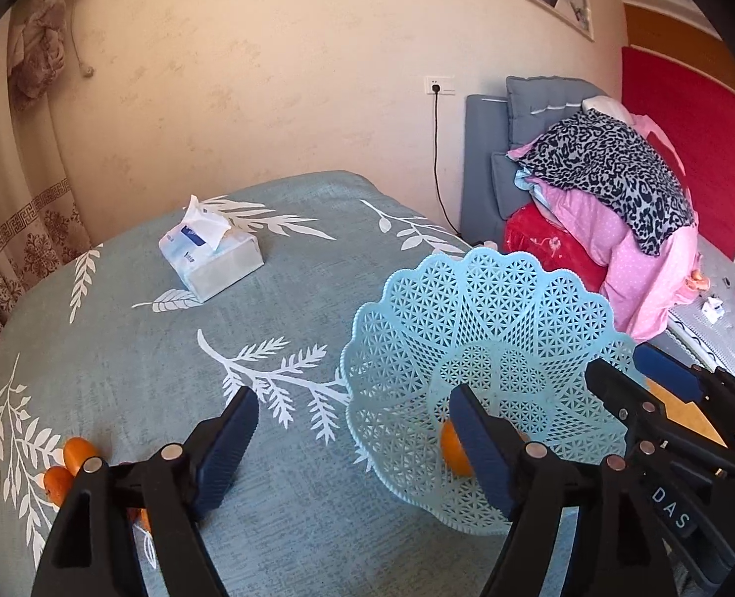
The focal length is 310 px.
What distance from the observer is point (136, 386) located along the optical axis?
0.216m

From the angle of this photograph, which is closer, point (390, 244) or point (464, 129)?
point (390, 244)

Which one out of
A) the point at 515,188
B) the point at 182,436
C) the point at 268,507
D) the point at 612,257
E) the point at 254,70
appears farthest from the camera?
the point at 515,188

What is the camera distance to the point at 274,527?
14.4 centimetres

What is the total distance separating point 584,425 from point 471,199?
4.882 ft

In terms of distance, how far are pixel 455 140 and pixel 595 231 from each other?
2.585 ft

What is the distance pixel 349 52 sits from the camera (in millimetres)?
875

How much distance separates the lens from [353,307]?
0.956 ft

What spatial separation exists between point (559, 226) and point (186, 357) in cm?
137.1

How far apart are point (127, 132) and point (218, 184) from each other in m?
0.412

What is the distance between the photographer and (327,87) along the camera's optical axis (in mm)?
928

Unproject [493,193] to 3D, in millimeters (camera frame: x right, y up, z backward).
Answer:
(617, 516, -1343)

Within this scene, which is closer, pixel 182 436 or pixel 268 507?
pixel 268 507

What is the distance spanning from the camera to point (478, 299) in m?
0.253

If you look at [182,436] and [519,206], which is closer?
[182,436]

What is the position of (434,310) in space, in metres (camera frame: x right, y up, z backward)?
(0.056, -0.009, -0.250)

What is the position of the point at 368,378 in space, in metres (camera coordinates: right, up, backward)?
(0.001, -0.052, -0.195)

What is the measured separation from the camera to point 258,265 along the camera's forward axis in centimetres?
33.8

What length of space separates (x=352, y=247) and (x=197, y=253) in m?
0.182

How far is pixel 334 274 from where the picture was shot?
1.075ft

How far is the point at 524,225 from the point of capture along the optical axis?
4.059 feet

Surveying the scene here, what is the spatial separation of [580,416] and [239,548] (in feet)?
0.827

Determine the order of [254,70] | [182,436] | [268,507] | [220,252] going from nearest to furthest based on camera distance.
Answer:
[268,507] < [182,436] < [220,252] < [254,70]
